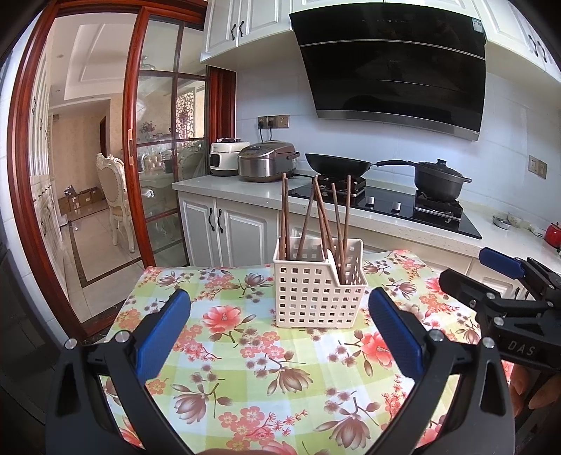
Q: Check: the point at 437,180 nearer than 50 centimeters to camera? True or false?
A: false
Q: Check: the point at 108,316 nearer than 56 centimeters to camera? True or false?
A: false
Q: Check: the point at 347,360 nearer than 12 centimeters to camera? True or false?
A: false
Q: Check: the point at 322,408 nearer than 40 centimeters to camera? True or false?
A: true
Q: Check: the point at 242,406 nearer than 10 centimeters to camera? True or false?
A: false
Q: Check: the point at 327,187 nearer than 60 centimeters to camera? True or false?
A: false
